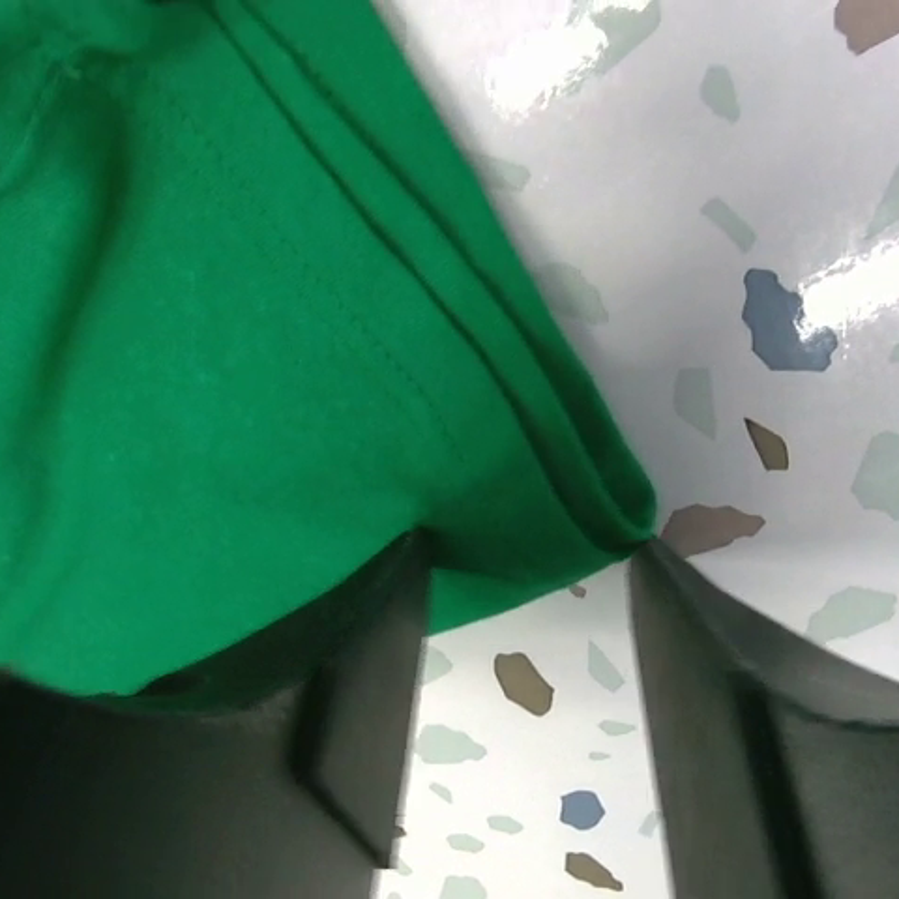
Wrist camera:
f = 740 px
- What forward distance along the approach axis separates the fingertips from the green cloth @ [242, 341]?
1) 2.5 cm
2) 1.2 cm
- 1
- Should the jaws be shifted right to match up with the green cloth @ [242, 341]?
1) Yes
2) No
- 2
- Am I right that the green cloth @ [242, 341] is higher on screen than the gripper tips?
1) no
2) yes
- 2
